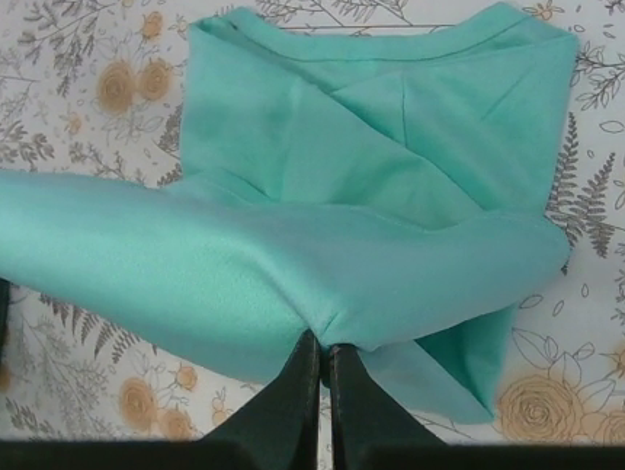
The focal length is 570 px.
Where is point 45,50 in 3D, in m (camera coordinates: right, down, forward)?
(-0.218, -0.150, 0.480)

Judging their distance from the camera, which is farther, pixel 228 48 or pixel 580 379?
pixel 228 48

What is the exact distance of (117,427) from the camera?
438 millimetres

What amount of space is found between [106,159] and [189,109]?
102 millimetres

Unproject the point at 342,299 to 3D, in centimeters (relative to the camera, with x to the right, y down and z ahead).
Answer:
(0.8, 1.6, 14.4)

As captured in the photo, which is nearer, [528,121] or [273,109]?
[528,121]

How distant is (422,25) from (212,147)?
0.481 ft

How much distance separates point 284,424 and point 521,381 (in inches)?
9.23

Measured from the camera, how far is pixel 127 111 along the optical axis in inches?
17.00

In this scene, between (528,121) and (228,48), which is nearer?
(528,121)

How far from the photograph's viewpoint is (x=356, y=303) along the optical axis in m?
0.14

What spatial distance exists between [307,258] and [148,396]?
12.30 inches

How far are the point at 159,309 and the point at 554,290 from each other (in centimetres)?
19.7

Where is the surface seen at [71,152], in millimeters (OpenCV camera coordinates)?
(-191, -65, 464)

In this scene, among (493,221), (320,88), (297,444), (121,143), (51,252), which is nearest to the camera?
(297,444)

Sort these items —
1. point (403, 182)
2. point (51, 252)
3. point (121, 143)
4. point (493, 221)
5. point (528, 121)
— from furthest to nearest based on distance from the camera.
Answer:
1. point (121, 143)
2. point (403, 182)
3. point (528, 121)
4. point (493, 221)
5. point (51, 252)

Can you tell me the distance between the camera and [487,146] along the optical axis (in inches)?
11.41

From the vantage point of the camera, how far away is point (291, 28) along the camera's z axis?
0.36m

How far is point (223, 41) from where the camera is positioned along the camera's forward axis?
14.57 inches

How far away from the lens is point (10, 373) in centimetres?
50.8

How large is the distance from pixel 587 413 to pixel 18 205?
0.870ft

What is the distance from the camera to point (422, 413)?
0.31 metres

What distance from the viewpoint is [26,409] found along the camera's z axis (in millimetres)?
497
